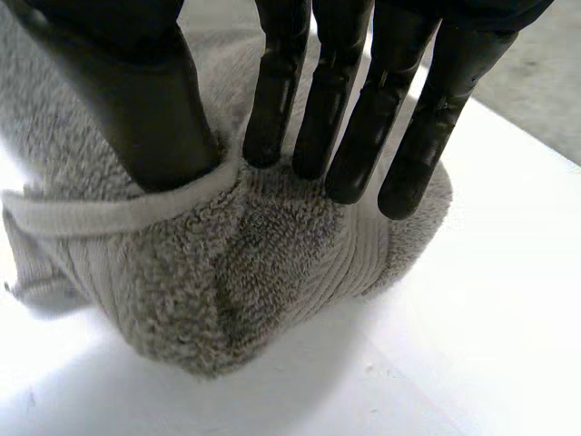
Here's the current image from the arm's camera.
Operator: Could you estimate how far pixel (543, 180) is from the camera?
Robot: The camera is 43.7 cm from pixel (543, 180).
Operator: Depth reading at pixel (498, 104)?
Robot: 55.8 cm, roughly.
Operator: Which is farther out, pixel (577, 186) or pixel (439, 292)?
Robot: The farther one is pixel (577, 186).
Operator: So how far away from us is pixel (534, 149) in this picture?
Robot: Roughly 49.5 cm.
